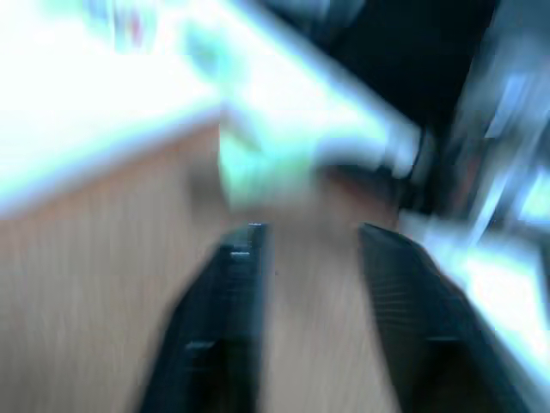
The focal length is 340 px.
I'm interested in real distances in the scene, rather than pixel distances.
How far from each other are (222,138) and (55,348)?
0.717ft

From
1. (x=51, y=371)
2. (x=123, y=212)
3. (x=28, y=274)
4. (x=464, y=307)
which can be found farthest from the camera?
(x=123, y=212)

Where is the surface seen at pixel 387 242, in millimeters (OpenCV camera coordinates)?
(28, 9, 85)

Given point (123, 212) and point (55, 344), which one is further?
point (123, 212)

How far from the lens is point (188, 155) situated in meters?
0.281

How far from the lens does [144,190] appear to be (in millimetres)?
234

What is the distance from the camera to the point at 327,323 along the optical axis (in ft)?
0.762

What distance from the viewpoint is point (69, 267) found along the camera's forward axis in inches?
6.84

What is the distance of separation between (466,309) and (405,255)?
0.016 m

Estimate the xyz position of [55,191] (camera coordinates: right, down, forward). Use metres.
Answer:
(-0.130, -0.010, 0.199)

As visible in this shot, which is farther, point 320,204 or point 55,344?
point 320,204

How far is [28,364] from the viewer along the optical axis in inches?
5.48

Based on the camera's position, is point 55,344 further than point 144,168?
No

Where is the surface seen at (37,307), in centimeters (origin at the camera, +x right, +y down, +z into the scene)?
(-11.0, 4.6, 15.5)

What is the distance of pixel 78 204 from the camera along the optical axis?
0.658 ft

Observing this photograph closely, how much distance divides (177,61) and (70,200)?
0.807 feet

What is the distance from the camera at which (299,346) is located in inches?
8.28

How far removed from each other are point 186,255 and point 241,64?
343 millimetres

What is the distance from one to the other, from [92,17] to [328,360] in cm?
36.7

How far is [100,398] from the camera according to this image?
14.3 cm

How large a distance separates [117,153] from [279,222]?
13.3 centimetres

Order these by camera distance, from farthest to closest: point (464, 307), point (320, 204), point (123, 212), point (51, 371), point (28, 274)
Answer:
point (320, 204)
point (123, 212)
point (28, 274)
point (51, 371)
point (464, 307)

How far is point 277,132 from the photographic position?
14.97 inches
